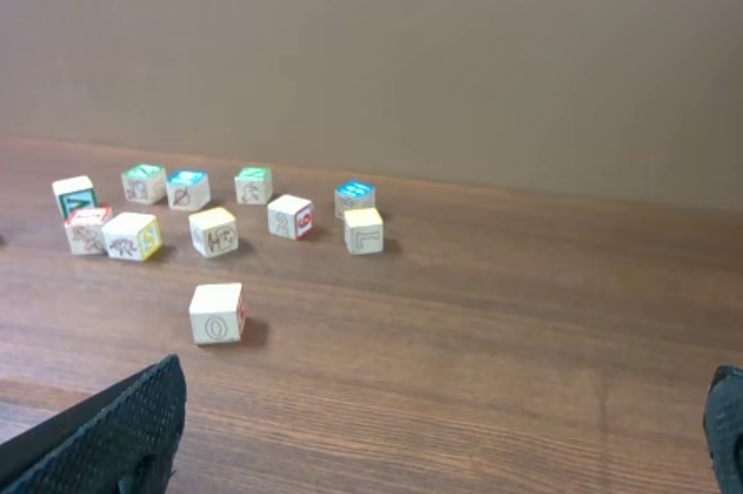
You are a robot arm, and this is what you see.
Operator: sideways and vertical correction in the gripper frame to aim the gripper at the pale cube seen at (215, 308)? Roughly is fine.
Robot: You'd move 16 cm to the left and 15 cm down.
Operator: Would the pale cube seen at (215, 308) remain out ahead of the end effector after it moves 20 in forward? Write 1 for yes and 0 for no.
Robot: 0
